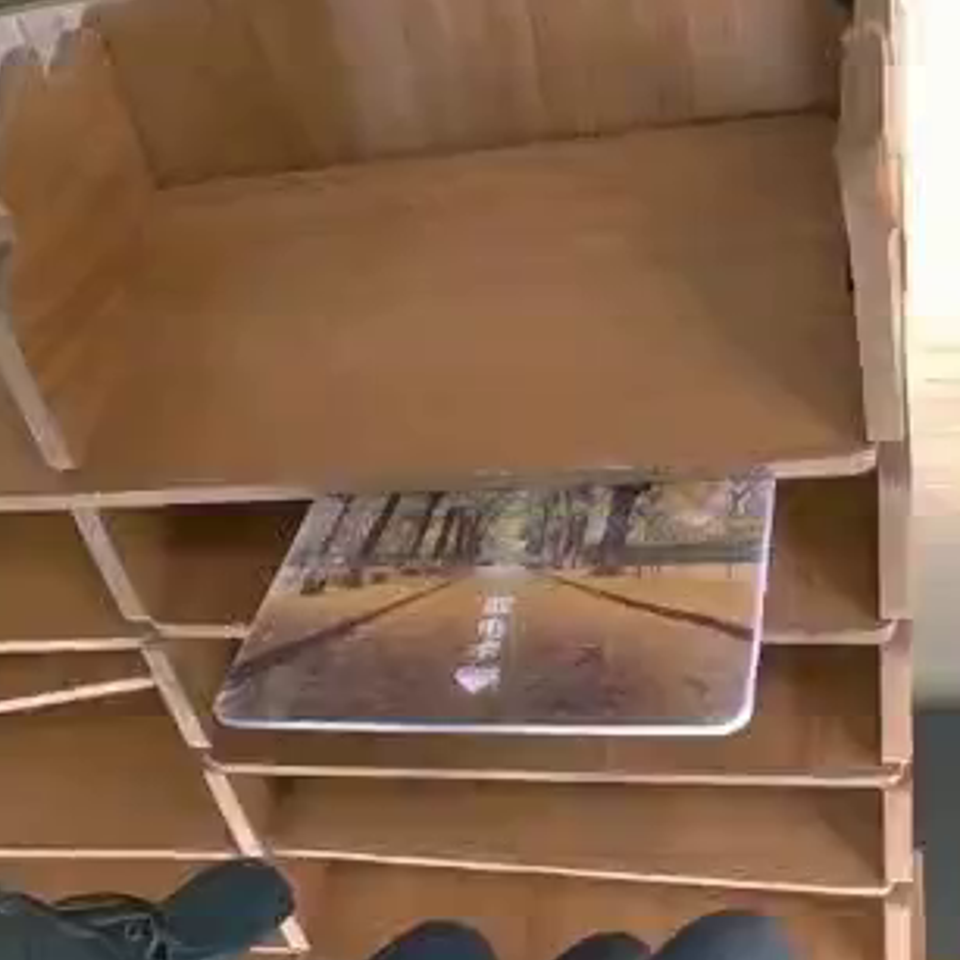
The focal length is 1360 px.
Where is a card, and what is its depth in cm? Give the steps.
Pixel: (530, 608)
Edges: (264, 605), (761, 605)
Span in pixels = 761 - 264 = 497 px
Actual span ≈ 5.3 cm
Distance from the camera = focal length × actual span / span in pixels = 1360 × 5.3 / 497 = 14.5 cm
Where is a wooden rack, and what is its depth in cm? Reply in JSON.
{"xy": [408, 211], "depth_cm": 17.7}
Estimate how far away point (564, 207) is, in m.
0.170
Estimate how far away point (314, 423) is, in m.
0.163
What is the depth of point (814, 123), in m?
0.167
